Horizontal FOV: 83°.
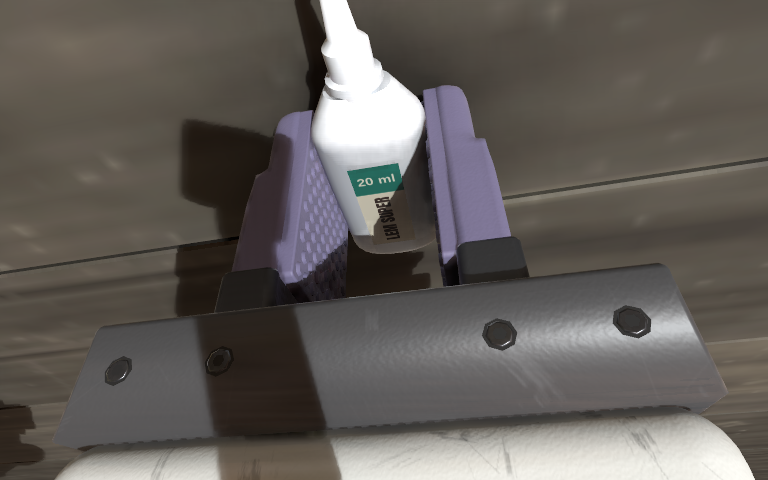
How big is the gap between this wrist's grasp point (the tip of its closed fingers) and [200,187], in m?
0.067

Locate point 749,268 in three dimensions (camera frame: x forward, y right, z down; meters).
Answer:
(0.200, 0.168, 0.013)

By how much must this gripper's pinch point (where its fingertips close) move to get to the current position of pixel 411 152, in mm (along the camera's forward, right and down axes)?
(-22, 8, 4)

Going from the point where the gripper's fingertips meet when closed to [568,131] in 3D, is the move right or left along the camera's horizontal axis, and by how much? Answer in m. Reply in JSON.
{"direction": "right", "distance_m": 0.058}

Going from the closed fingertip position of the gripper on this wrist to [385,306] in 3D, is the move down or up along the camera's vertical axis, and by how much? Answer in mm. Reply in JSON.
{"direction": "down", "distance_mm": 36}

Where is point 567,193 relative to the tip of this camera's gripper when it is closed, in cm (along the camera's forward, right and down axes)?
(2.9, 6.7, 0.9)

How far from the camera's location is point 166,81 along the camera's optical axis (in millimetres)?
119

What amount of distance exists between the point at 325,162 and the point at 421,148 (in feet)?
0.080

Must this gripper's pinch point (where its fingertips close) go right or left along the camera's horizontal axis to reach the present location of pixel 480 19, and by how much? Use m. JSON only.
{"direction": "right", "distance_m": 0.024}

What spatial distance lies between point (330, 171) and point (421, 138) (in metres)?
0.025

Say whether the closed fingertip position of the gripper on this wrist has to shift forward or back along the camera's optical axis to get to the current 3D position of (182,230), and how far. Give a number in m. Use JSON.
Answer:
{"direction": "forward", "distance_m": 0.042}

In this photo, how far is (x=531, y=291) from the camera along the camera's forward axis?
65 mm

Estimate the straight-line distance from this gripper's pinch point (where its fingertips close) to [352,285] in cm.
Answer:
9.2

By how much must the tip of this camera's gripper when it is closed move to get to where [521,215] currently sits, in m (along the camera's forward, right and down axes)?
(0.038, 0.053, 0.017)

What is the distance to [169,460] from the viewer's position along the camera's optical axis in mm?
61

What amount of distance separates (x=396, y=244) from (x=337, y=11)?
6.9 cm

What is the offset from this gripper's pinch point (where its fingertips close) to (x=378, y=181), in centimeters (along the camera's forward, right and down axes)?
(-1.7, -0.1, 1.1)

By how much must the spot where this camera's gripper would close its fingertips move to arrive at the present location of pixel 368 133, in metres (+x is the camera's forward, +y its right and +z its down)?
(-0.027, -0.003, 0.001)

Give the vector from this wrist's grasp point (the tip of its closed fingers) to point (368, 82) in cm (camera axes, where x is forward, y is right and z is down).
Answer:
(-3.4, -0.2, -0.8)

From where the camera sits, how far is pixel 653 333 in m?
0.058
